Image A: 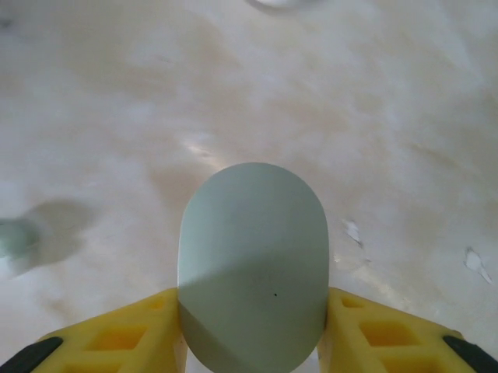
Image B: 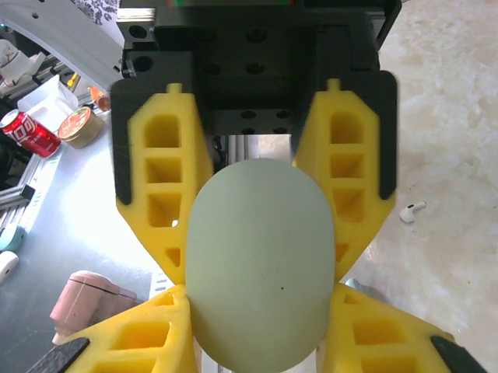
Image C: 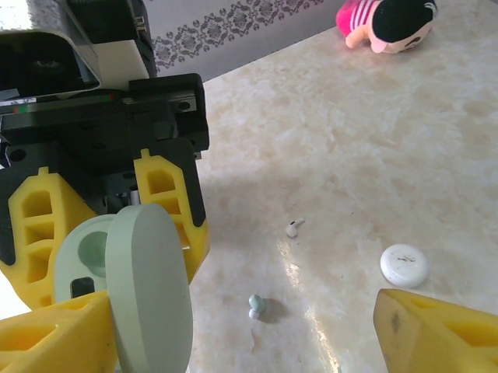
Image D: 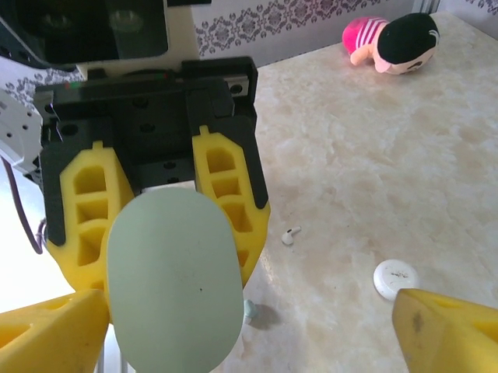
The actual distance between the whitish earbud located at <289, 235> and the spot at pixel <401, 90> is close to 36.1 cm.
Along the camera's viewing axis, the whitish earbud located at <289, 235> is 41.2 cm out.
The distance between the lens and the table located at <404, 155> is 46.9 cm.
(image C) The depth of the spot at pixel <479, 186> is 38.4 cm.
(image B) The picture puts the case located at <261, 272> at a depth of 7.9 cm.
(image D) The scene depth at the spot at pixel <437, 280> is 35.5 cm.
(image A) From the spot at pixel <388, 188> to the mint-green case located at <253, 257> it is 8.0 cm.
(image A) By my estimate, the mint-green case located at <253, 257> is 7.9 cm from the camera.
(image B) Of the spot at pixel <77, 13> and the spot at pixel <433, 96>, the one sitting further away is the spot at pixel <433, 96>.
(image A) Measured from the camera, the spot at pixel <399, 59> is 13.1 cm away.
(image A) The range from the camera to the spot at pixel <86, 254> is 13.9 cm.
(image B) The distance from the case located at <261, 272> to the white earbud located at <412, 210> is 32.1 cm.
